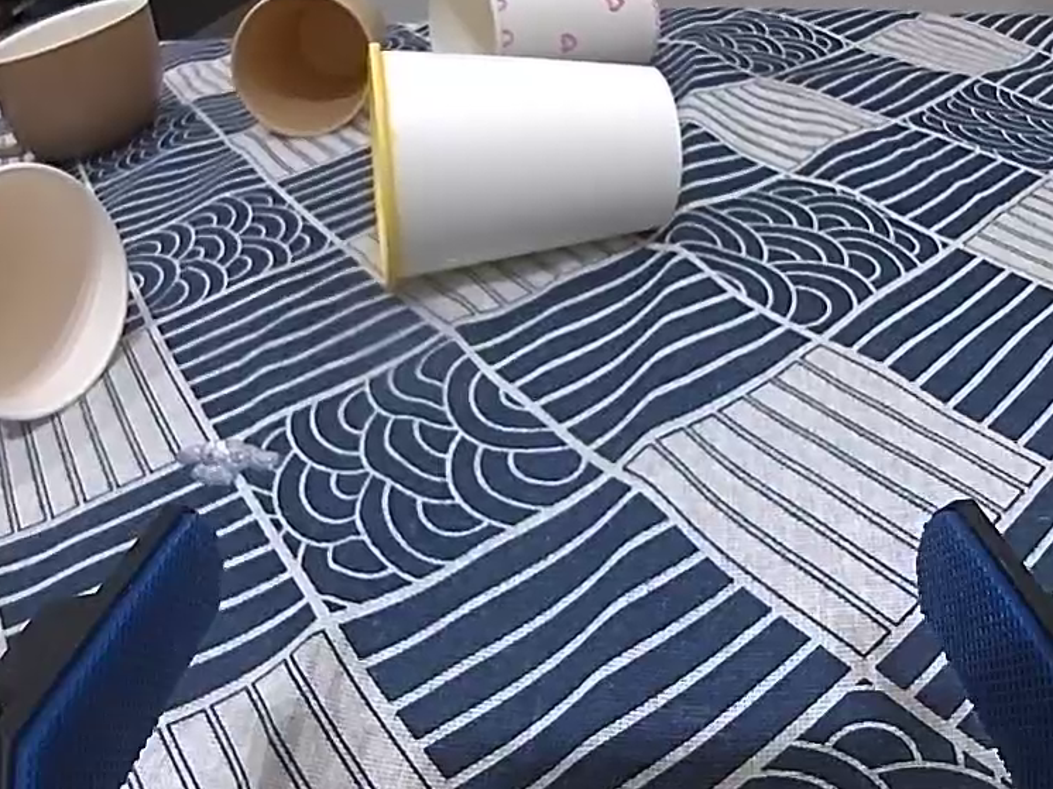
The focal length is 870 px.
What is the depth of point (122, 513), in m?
0.196
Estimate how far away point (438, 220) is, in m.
0.241
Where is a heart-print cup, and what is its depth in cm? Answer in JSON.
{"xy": [486, 7], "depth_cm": 36.0}
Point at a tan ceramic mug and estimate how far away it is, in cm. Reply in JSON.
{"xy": [78, 78], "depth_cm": 38.1}
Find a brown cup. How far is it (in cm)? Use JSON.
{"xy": [305, 45], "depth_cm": 40.4}
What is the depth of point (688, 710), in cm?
14.2
